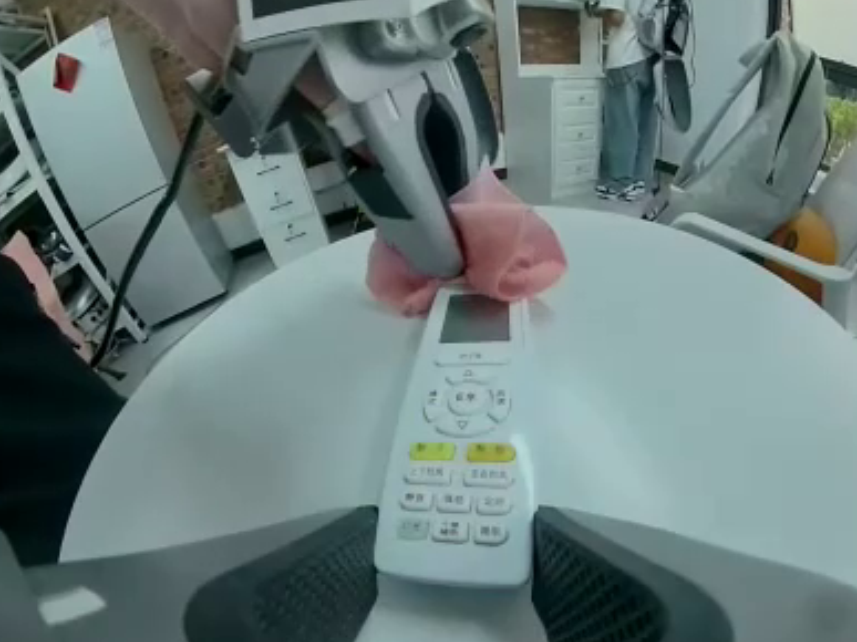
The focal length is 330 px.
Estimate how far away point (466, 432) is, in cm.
12.3
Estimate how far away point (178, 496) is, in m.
0.133
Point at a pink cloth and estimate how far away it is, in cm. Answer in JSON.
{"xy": [514, 257], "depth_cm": 16.4}
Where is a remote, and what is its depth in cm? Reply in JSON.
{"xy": [455, 505], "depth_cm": 10.7}
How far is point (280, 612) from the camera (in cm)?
6.2
